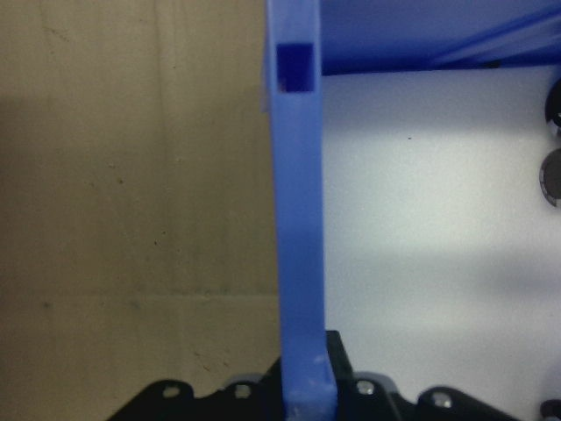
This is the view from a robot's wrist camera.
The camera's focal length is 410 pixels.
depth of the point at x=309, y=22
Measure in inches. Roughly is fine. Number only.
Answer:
3
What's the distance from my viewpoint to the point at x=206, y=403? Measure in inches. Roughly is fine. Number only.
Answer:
4
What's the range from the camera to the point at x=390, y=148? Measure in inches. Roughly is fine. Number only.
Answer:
10
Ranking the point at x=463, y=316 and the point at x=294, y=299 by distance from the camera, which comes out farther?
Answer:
point at x=463, y=316
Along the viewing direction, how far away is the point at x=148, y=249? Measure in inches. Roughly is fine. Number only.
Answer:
10
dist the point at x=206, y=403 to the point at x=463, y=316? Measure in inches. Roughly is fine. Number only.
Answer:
9
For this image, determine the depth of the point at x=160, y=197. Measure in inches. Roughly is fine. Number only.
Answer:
10
